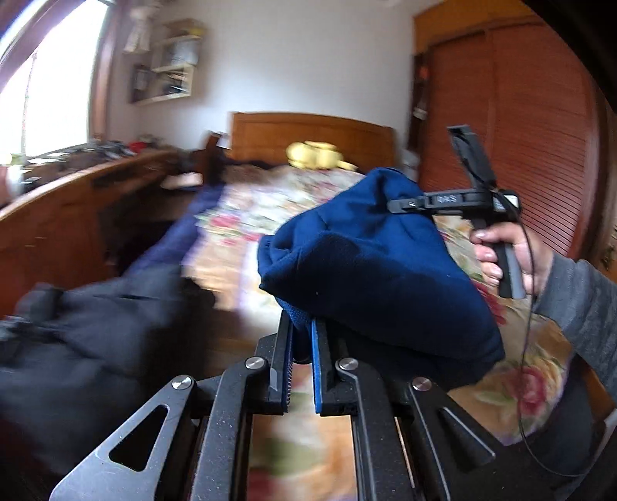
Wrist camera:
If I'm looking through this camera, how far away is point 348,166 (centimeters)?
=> 150.1 cm
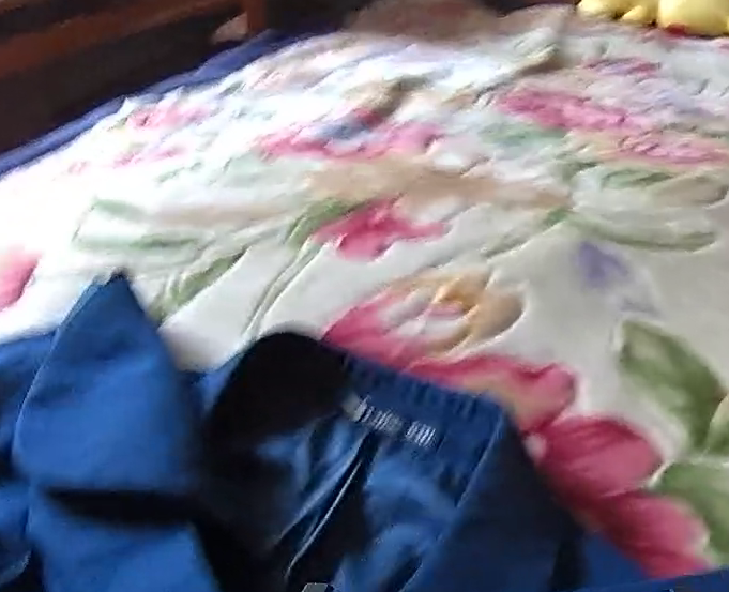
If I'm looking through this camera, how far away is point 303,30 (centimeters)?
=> 122.2 cm
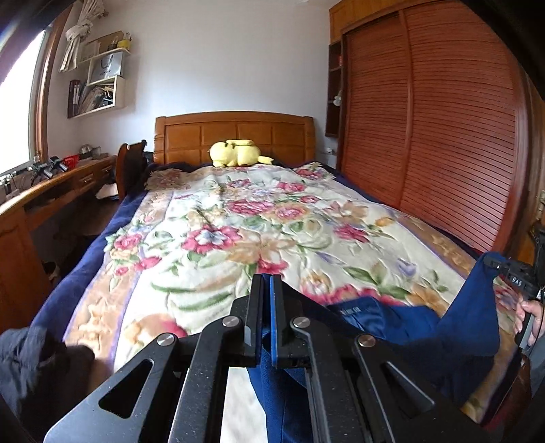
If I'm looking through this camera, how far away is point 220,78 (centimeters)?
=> 128.9 cm
